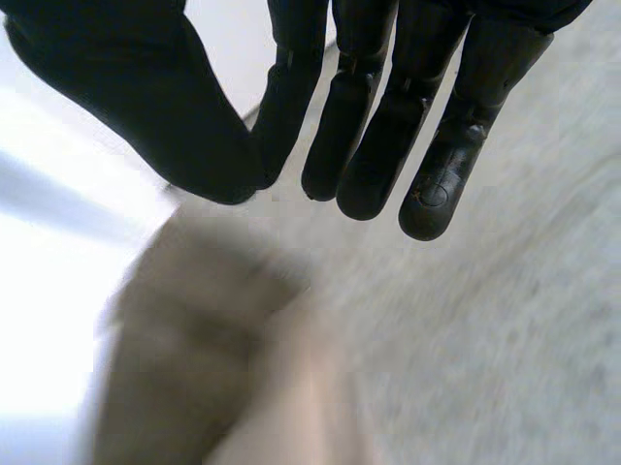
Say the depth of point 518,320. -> It's roughly 54.7 centimeters from the lens.
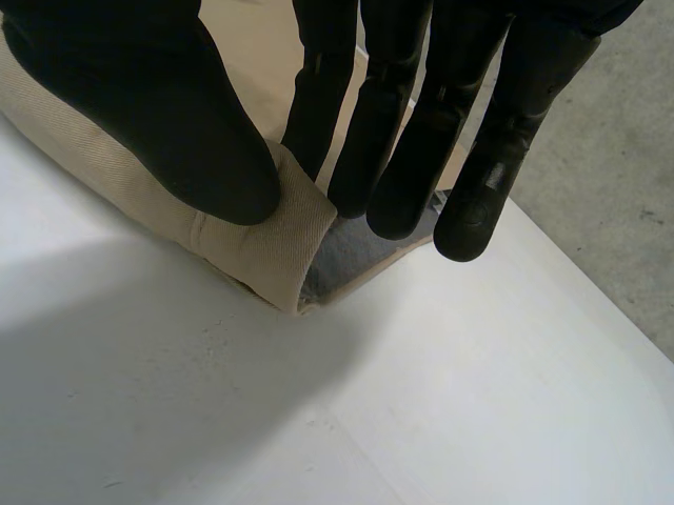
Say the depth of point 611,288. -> It's roughly 57.1 centimeters from the lens.
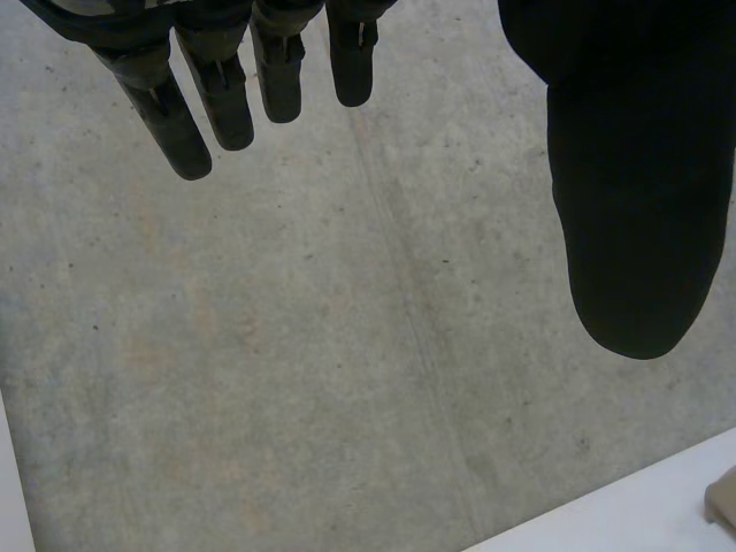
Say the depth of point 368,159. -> It's roughly 72.8 centimeters from the lens.
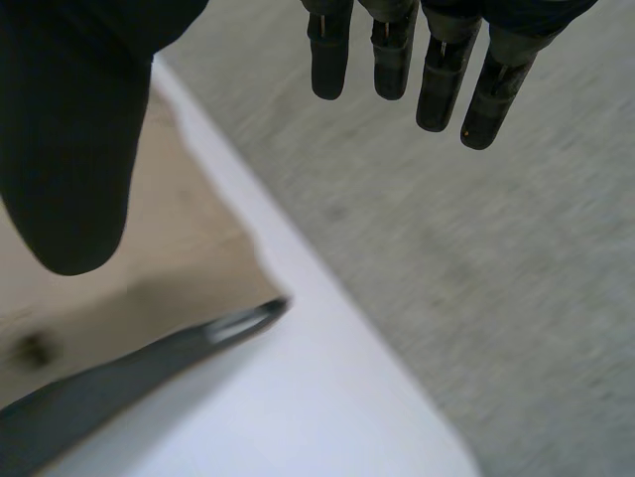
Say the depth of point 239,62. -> It's roughly 62.7 centimeters from the lens.
